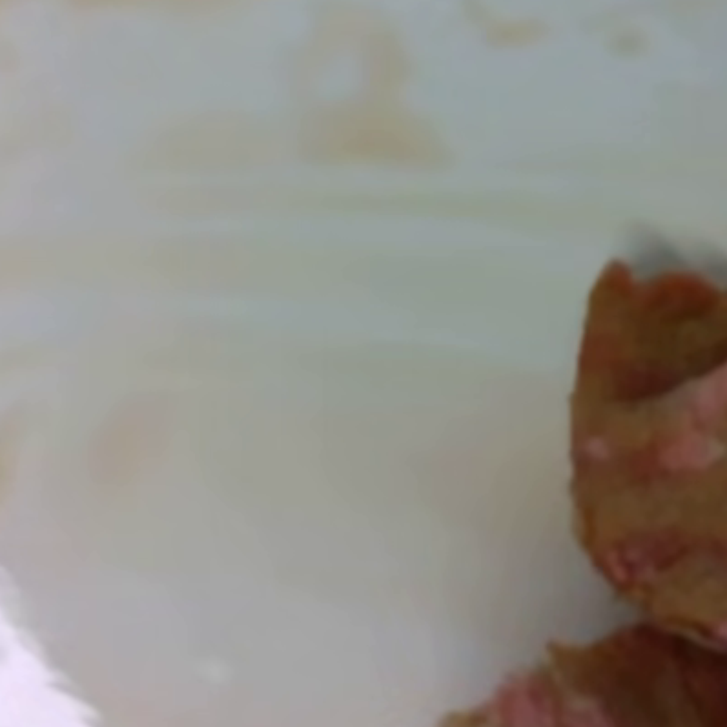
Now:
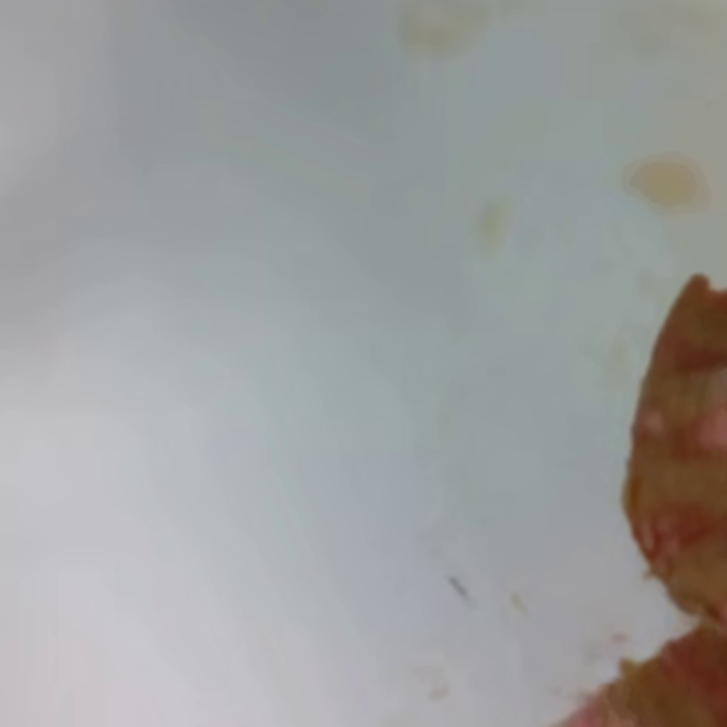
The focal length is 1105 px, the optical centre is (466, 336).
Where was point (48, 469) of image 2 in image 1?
out of view
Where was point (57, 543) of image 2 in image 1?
out of view
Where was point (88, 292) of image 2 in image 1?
out of view
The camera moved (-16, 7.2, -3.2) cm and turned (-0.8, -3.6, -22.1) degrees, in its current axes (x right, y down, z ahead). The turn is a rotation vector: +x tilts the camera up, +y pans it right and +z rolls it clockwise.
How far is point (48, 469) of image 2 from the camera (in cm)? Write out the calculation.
Match in image 1: out of view, so can't triangulate
Depth ≈ 24.8 cm
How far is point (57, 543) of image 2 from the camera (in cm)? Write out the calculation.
Match in image 1: out of view, so can't triangulate
Depth ≈ 24.5 cm
